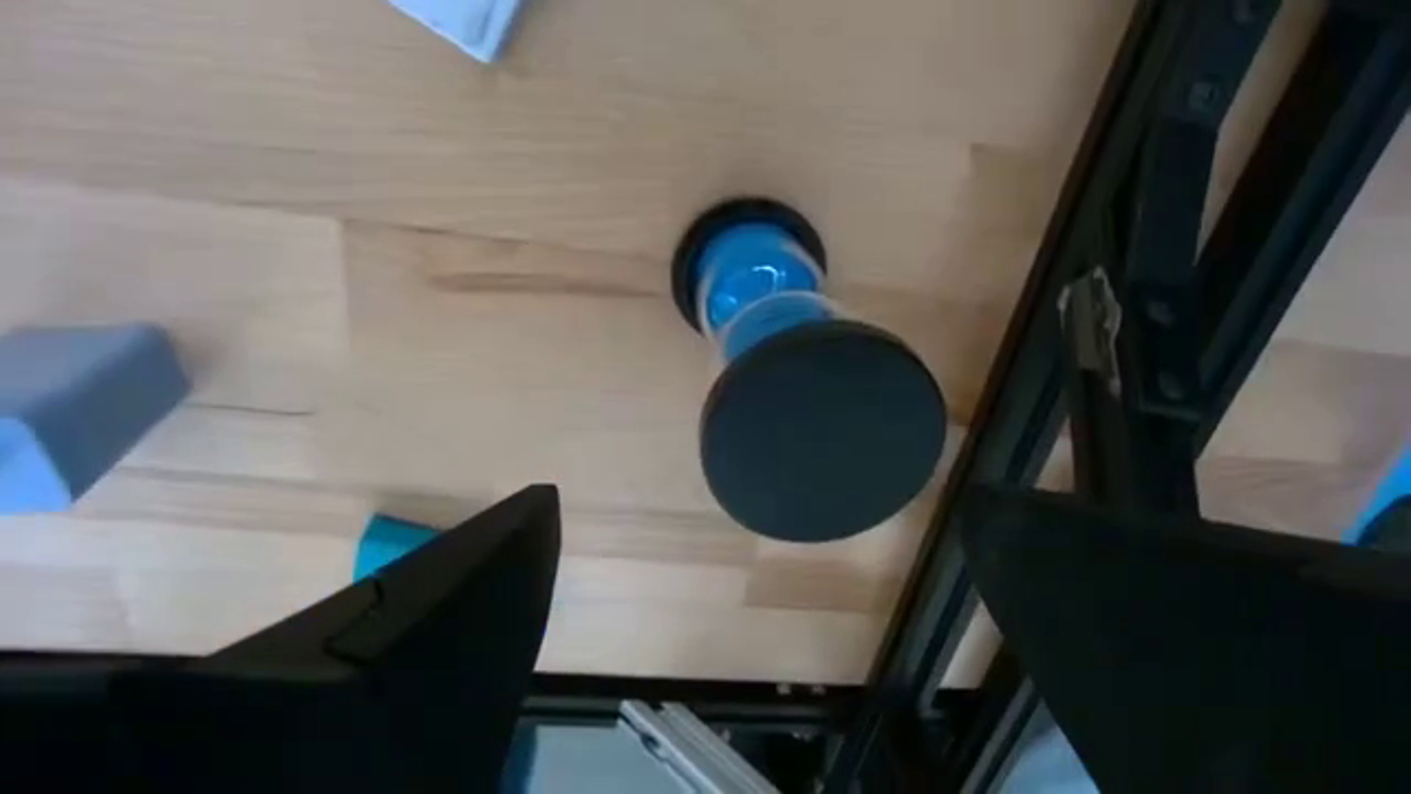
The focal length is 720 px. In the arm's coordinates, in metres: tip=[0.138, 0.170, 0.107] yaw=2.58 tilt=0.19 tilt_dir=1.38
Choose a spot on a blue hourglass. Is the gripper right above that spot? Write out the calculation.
Blue hourglass: pixel (788, 387)
Where the gripper would land: (755, 445)
Gap right in the image ≈ 0.006 m
Gap up in the image ≈ 0.012 m
Image right, in the arm's axes = (cos(yaw), sin(yaw)) = (cos(2.58), sin(2.58)) = (-0.846, 0.533)
Image up, in the arm's axes = (-sin(yaw), cos(yaw)) = (-0.533, -0.846)
Move = gap right × image right + gap up × image up = 0.006 × (-0.846, 0.533) + 0.012 × (-0.533, -0.846) = (-0.011, -0.007) m
Target = tip + move = (0.138, 0.170) + (-0.011, -0.007) = (0.127, 0.163) m
Distance to move = √((-0.011)² + (-0.007)²) = 0.013 m
Lined up (within 0.02 m)? 0.013 < 0.02, so yes
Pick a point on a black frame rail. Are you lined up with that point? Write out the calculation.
Black frame rail: pixel (1059, 287)
Where the gripper would land: (755, 445)
Gap right in the image ≈ 0.103 m
Gap up in the image ≈ -0.008 m (as if seen from straight overhead; perspective puts the point's pixel above the landing spot)
Image right, in the arm's axes = (cos(yaw), sin(yaw)) = (cos(2.58), sin(2.58)) = (-0.846, 0.533)
Image up, in the arm's axes = (-sin(yaw), cos(yaw)) = (-0.533, -0.846)
Move = gap right × image right + gap up × image up = 0.103 × (-0.846, 0.533) + (-0.008) × (-0.533, -0.846) = (-0.083, 0.062) m
Target = tip + move = (0.138, 0.170) + (-0.083, 0.062) = (0.055, 0.232) m
Distance to move = √((-0.083)² + 0.062²) = 0.104 m
Lined up (within 0.02 m)? 0.104 ≥ 0.02, so no
